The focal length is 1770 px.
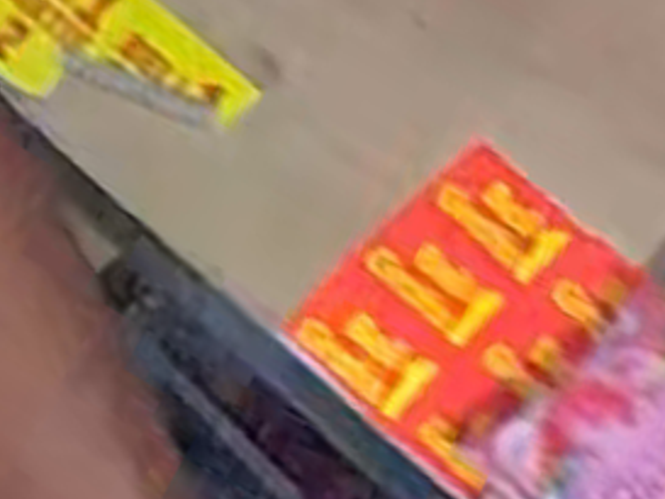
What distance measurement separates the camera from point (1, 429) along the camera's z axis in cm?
47.8

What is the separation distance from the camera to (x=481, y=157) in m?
0.70

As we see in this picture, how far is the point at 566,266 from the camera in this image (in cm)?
67.6

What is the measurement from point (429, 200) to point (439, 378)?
75 millimetres

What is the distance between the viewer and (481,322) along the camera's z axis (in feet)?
2.18

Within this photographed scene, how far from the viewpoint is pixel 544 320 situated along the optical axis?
66.4 centimetres

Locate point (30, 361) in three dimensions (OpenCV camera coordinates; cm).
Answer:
(-7.9, 3.0, 47.6)

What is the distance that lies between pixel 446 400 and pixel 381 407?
24 mm

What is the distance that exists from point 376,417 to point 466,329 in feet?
0.16

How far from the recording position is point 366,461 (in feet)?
2.34

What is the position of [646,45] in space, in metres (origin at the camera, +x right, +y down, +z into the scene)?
(0.130, -0.085, 0.725)

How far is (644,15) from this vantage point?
0.73m

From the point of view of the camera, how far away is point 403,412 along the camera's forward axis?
646 mm

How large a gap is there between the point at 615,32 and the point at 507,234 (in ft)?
0.36

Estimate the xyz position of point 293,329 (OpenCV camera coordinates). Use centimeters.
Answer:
(-1.4, 3.0, 66.1)

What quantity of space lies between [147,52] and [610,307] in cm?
20.7

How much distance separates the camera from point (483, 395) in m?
0.65

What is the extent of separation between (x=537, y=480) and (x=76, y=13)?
0.880ft
